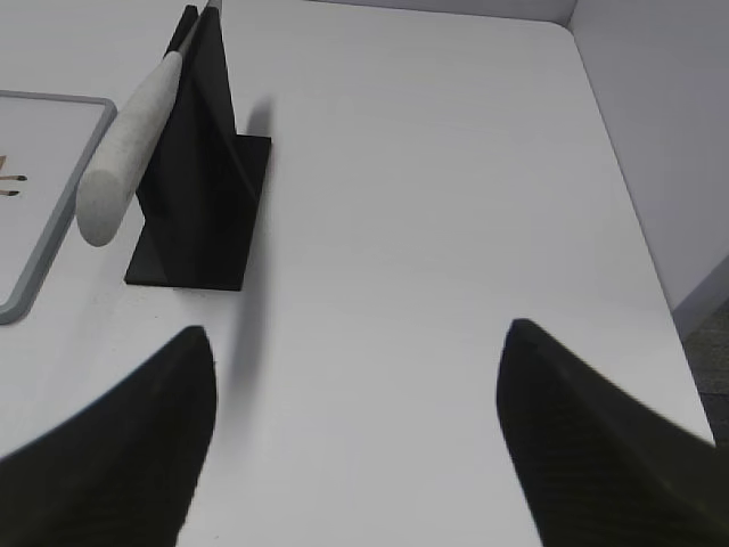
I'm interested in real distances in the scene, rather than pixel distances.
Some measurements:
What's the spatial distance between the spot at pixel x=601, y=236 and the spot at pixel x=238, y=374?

Around 29.2 cm, point to point.

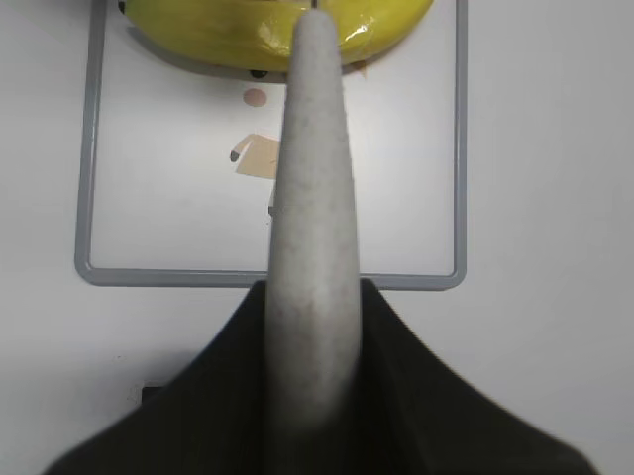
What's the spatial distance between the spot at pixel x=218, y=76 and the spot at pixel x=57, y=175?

Around 10.3 cm, point to point.

